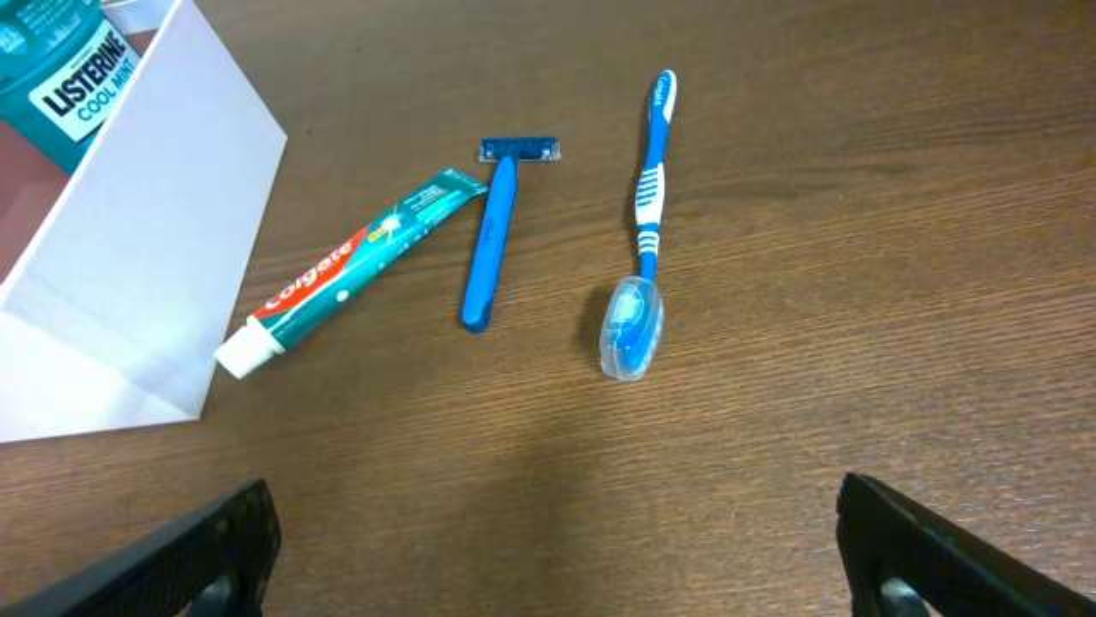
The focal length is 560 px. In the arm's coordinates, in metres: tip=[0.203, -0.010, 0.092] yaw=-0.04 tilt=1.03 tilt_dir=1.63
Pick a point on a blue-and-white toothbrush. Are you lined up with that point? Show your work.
Blue-and-white toothbrush: pixel (629, 328)
Where the gripper would land, going straight down: (597, 590)
Offset right in the picture: about 0.018 m
Offset up in the picture: about 0.085 m
Picture right, in the arm's axes = (cos(yaw), sin(yaw)) = (cos(-0.04), sin(-0.04)) = (0.999, -0.040)
Picture up, in the arm's axes = (-sin(yaw), cos(yaw)) = (0.040, 0.999)
Move = offset right * picture right + offset up * picture up = 0.018 * (0.999, -0.040) + 0.085 * (0.040, 0.999) = (0.021, 0.084) m
Target = tip + move = (0.203, -0.010) + (0.021, 0.084) = (0.224, 0.074) m
Distance to move = sqrt(0.021^2 + 0.084^2) = 0.087 m
Lined up (within 0.02 m)? 0.087 >= 0.02, so no
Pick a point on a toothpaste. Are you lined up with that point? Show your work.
Toothpaste: pixel (305, 302)
Where the gripper would land, going straight down: (597, 590)
Offset right in the picture: about -0.122 m
Offset up in the picture: about 0.113 m
Picture right, in the arm's axes = (cos(yaw), sin(yaw)) = (cos(-0.04), sin(-0.04)) = (0.999, -0.040)
Picture up, in the arm's axes = (-sin(yaw), cos(yaw)) = (0.040, 0.999)
Move = offset right * picture right + offset up * picture up = -0.122 * (0.999, -0.040) + 0.113 * (0.040, 0.999) = (-0.117, 0.118) m
Target = tip + move = (0.203, -0.010) + (-0.117, 0.118) = (0.086, 0.108) m
Distance to move = sqrt((-0.117)^2 + 0.118^2) = 0.166 m
Lined up (within 0.02 m)? 0.166 >= 0.02, so no
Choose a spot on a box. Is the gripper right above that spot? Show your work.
Box: pixel (124, 249)
Where the gripper would land, going straight down: (597, 590)
Offset right in the picture: about -0.174 m
Offset up in the picture: about 0.113 m
Picture right, in the arm's axes = (cos(yaw), sin(yaw)) = (cos(-0.04), sin(-0.04)) = (0.999, -0.040)
Picture up, in the arm's axes = (-sin(yaw), cos(yaw)) = (0.040, 0.999)
Move = offset right * picture right + offset up * picture up = -0.174 * (0.999, -0.040) + 0.113 * (0.040, 0.999) = (-0.169, 0.120) m
Target = tip + move = (0.203, -0.010) + (-0.169, 0.120) = (0.034, 0.110) m
Distance to move = sqrt((-0.169)^2 + 0.120^2) = 0.207 m
Lined up (within 0.02 m)? 0.207 >= 0.02, so no
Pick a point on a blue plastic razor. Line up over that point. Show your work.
Blue plastic razor: pixel (504, 151)
Where the gripper would land, going straight down: (597, 590)
Offset right in the picture: about -0.038 m
Offset up in the picture: about 0.209 m
Picture right, in the arm's axes = (cos(yaw), sin(yaw)) = (cos(-0.04), sin(-0.04)) = (0.999, -0.040)
Picture up, in the arm's axes = (-sin(yaw), cos(yaw)) = (0.040, 0.999)
Move = offset right * picture right + offset up * picture up = -0.038 * (0.999, -0.040) + 0.209 * (0.040, 0.999) = (-0.030, 0.210) m
Target = tip + move = (0.203, -0.010) + (-0.030, 0.210) = (0.173, 0.200) m
Distance to move = sqrt((-0.030)^2 + 0.210^2) = 0.212 m
Lined up already (within 0.02 m)? 0.212 >= 0.02, so no
